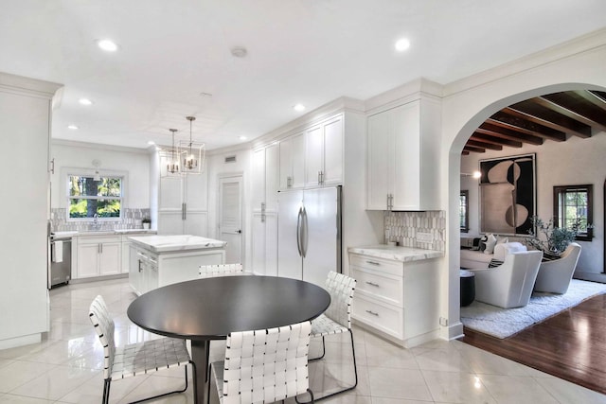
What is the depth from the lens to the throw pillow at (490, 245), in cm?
579.9
